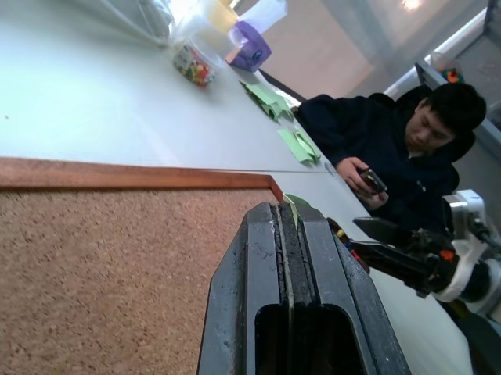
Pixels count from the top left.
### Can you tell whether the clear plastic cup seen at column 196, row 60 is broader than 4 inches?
No.

